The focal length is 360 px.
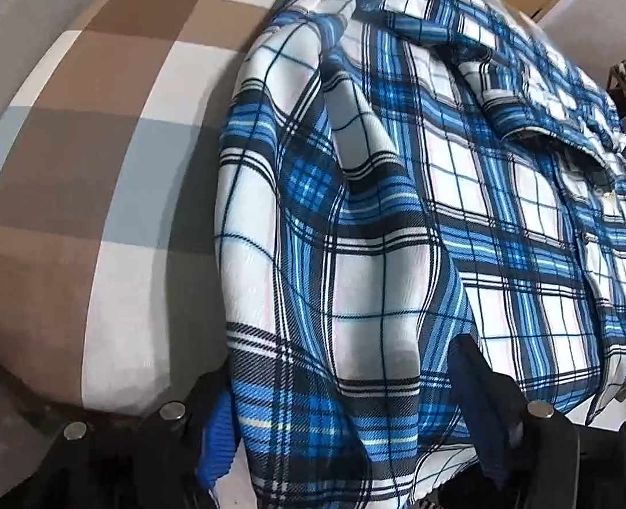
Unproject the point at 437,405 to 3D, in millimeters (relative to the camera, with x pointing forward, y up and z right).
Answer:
(123, -58, 47)

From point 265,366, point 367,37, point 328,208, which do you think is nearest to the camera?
point 265,366

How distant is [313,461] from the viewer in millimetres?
102

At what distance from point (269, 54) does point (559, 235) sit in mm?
224

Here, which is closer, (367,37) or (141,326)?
(141,326)

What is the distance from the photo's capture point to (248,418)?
0.313 ft

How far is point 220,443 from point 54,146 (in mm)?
148

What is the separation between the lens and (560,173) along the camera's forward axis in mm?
251

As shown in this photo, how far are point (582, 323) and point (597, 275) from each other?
0.173 feet

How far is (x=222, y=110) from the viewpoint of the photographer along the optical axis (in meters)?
0.174

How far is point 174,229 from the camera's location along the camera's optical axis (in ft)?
0.467

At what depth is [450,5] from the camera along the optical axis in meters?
0.264

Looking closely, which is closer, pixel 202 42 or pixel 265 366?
pixel 265 366

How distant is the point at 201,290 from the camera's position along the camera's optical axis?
13.8cm

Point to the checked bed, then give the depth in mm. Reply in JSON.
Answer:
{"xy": [83, 134], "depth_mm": 140}

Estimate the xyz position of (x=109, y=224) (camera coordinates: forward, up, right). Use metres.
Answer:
(0.132, 0.012, -0.085)

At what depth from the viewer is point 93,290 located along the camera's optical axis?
12.1cm

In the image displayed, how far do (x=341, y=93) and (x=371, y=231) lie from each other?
0.077 m
